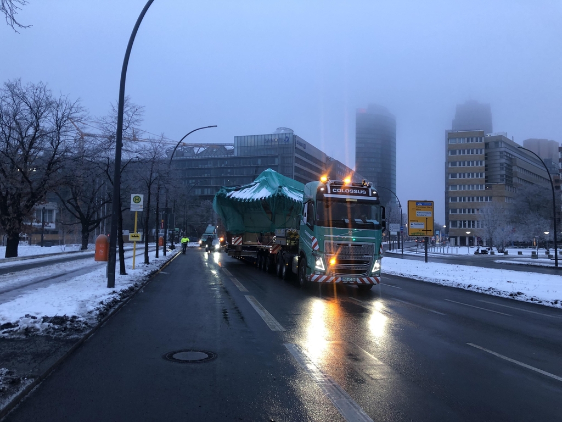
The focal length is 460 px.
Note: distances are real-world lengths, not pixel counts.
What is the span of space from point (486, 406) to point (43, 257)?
108 feet

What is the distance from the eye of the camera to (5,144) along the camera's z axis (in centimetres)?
2883

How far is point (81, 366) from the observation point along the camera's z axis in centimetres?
599

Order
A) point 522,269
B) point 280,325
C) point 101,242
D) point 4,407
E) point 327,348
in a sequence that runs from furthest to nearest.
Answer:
1. point 522,269
2. point 101,242
3. point 280,325
4. point 327,348
5. point 4,407

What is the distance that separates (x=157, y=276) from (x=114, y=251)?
5823 millimetres

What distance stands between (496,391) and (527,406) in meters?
0.49

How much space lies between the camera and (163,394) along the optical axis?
4977 mm

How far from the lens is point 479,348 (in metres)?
7.58

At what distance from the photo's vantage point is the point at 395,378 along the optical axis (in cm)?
577

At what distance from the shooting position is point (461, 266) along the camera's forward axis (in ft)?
90.9

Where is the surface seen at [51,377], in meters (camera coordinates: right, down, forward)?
(-2.74, 1.99, 5.50)

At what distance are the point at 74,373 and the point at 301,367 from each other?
2862 mm

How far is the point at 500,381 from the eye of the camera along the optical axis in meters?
5.78

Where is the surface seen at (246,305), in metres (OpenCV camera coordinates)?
(-0.87, 2.38, 11.64)

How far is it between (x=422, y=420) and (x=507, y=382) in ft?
6.47

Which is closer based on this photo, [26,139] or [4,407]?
[4,407]

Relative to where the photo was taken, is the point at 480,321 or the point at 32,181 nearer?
the point at 480,321

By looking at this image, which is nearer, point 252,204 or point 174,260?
point 252,204

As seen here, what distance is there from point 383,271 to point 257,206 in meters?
8.83

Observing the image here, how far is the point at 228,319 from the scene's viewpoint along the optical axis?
31.3ft

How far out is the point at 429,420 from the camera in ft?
14.6

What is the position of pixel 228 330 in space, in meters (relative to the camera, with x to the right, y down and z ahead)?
(-0.96, 2.19, 8.45)

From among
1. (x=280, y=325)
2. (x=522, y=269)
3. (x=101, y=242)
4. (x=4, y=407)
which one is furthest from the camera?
(x=522, y=269)
